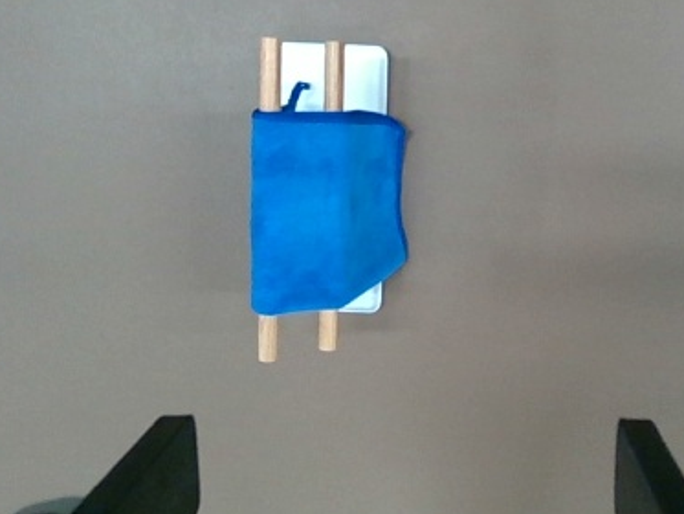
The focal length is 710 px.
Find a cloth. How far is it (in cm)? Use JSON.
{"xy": [325, 175], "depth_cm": 52.9}
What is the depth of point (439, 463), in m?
0.684
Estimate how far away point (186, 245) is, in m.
0.659
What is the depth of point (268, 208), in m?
0.516
